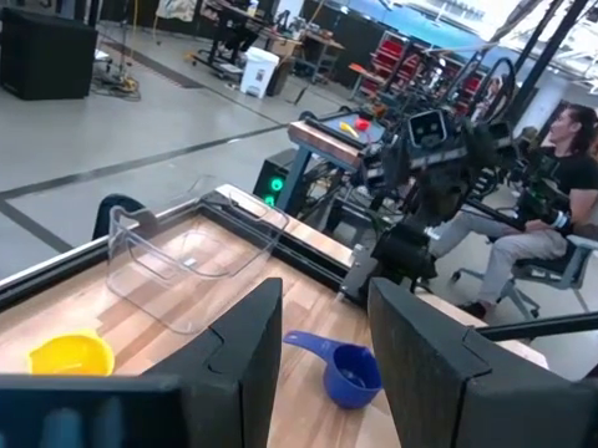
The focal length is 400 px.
Q1. What's the range from the camera to point 224,268?
A1. Its depth is about 0.66 m.

Q2. Check which of point 206,156 and point 192,360 is farther from the camera.
A2. Point 206,156 is further.

Q3. Which is nearer to us in this shot, point 60,193 or point 343,181?
A3. Should be point 60,193.

Q4. camera to point 209,149 distance pls
A4. Close to 3.46 m.

Q5. Range to point 133,142?
A5. Maybe 3.01 m.

Q6. Between point 343,181 and point 224,268, what's the distance?
A6. Roughly 1.98 m.

Q7. Roughly how far is point 133,142 from point 209,149 in the actual scene?
A7. I'd say 0.66 m.

